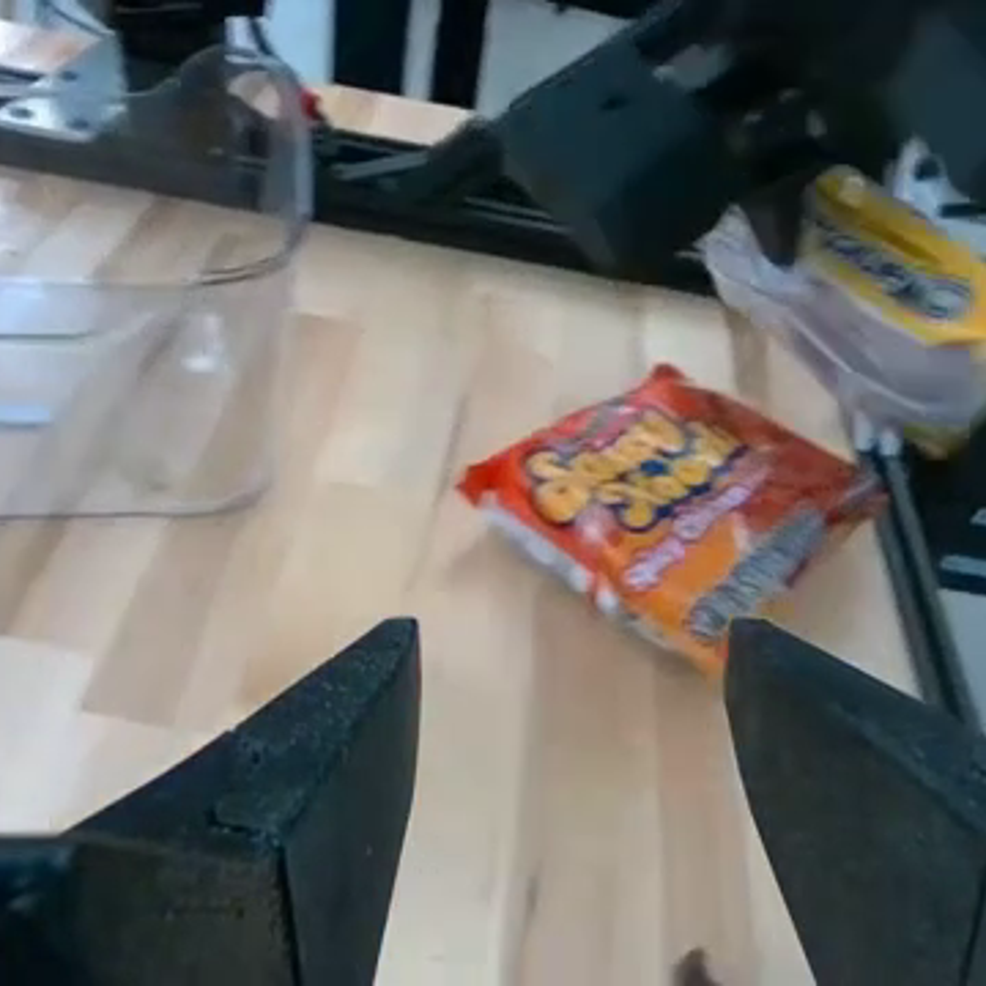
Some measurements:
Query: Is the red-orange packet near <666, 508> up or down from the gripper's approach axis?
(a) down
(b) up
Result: a
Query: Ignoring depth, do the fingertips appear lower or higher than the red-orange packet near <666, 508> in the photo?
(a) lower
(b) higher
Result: a
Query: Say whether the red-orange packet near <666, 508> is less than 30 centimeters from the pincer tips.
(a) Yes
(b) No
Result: a
